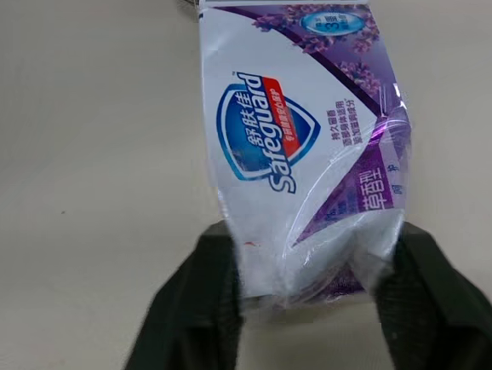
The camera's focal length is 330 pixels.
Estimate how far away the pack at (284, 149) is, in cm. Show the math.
Real span ≈ 5.4 cm
Endpoints: (209, 153), (408, 143)
Apparent span = √((408 - 209)² + (153 - 143)²) = 199 px
Depth = focal length · real span / apparent span = 330 · 5.4 / 199 = 9.0 cm
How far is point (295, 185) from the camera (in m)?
0.085
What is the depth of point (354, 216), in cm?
8.2
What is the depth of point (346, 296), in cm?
8.3
